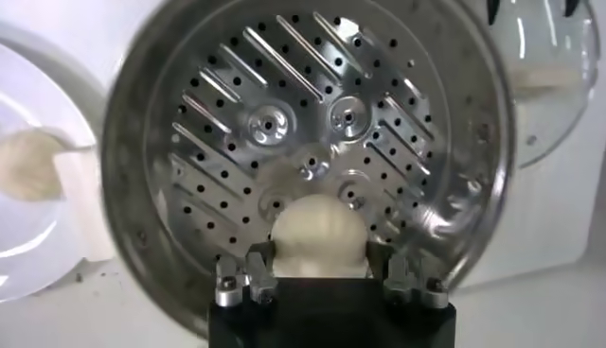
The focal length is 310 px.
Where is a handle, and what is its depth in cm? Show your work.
Pixel: (77, 164)
Opposite edges: (74, 150), (96, 261)
Apparent size = sqrt((96 - 74)**2 + (261 - 150)**2) = 113 px
Real size ~ 7.9 cm
Depth = focal length * real size / apparent size = 310 * 7.9 / 113 = 21.7 cm
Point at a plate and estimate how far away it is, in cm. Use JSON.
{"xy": [41, 253], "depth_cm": 37.0}
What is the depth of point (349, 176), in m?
0.287
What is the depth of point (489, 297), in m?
0.536
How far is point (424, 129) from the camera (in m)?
0.292
